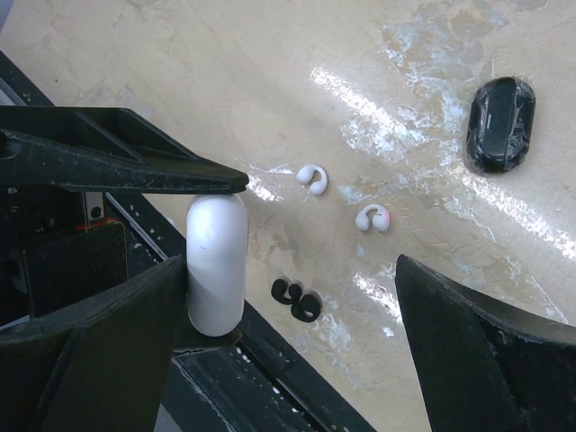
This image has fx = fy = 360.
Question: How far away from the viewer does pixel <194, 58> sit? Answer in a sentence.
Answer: Measured from the camera, pixel <194, 58> is 36.5cm away.

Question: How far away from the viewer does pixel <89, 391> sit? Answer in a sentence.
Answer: Measured from the camera, pixel <89, 391> is 7.7cm away.

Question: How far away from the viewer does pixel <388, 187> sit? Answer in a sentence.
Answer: Measured from the camera, pixel <388, 187> is 28.9cm away.

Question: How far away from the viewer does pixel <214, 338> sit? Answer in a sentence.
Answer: Measured from the camera, pixel <214, 338> is 15.7cm away.

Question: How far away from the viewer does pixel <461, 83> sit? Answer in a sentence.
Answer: Measured from the camera, pixel <461, 83> is 26.9cm away.

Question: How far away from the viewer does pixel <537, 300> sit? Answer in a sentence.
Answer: Measured from the camera, pixel <537, 300> is 24.8cm away.

